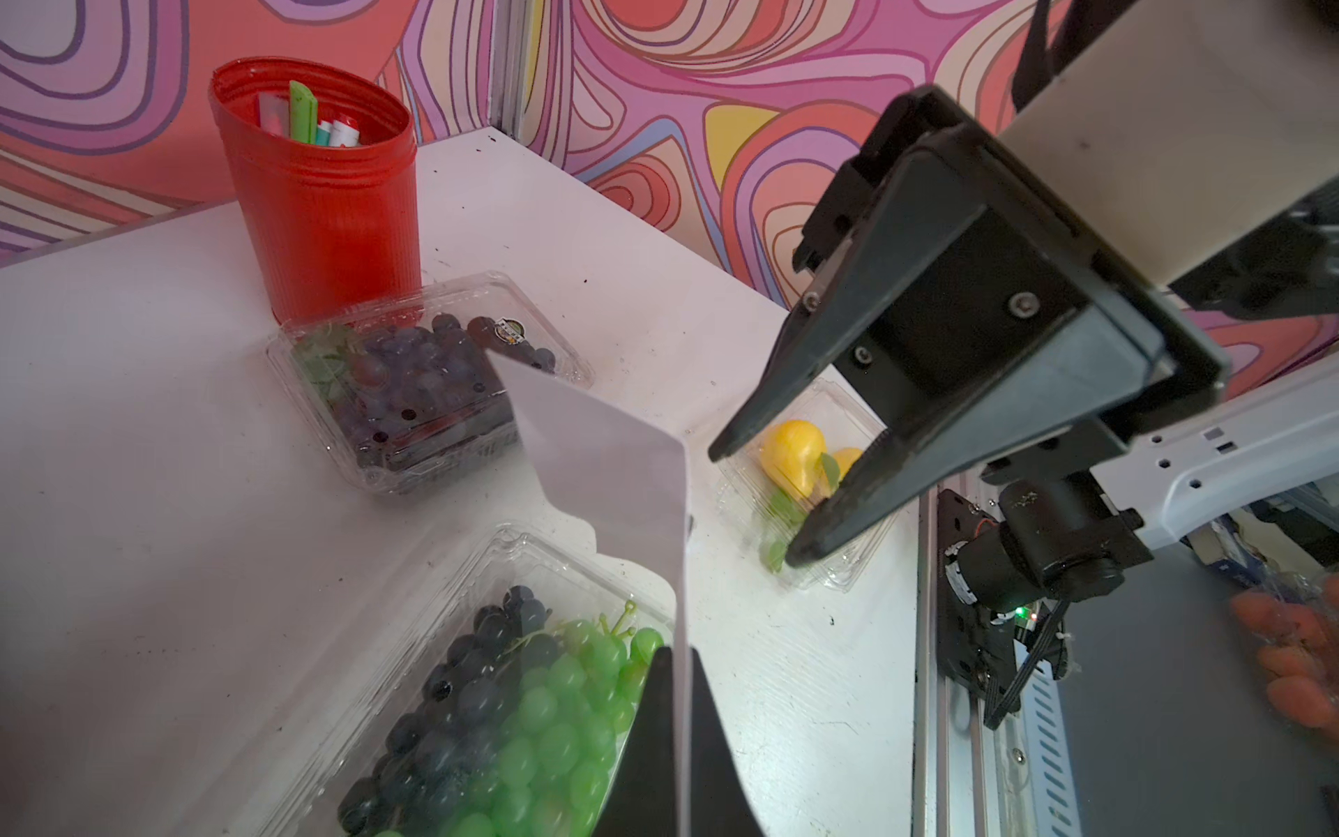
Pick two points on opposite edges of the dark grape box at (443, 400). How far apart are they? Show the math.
Real size ≈ 12.7 cm
Edge pixels: (401, 297), (470, 464)
Size in the image = √((470 − 401)² + (464 − 297)²) = 181 px
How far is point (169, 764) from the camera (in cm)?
21.1
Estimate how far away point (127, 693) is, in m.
0.220
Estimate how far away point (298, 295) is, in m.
0.338
